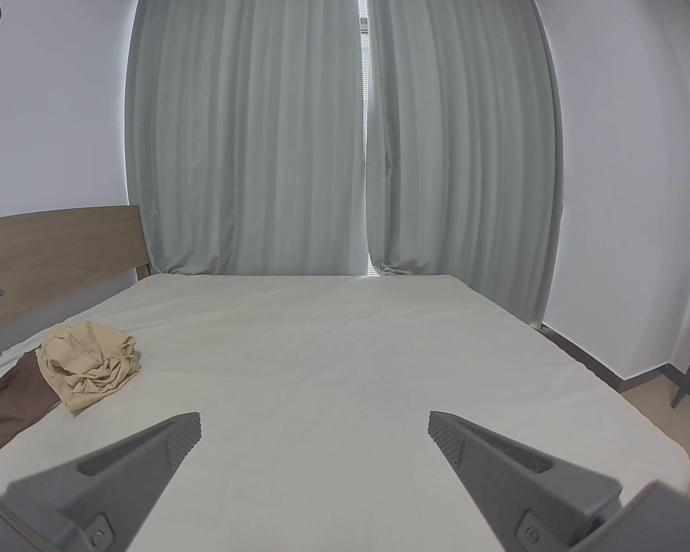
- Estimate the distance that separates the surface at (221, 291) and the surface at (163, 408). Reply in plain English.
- Going straight from the surface at (221, 291) to the surface at (163, 408) covers 79.5 cm.
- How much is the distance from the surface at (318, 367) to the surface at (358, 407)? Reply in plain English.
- The distance separating the surface at (318, 367) and the surface at (358, 407) is roughly 15.6 cm.
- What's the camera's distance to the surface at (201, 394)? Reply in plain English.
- The surface at (201, 394) lies at roughly 44.2 cm from the camera.
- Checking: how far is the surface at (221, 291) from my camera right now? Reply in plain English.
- The image puts the surface at (221, 291) at a depth of 111.5 cm.
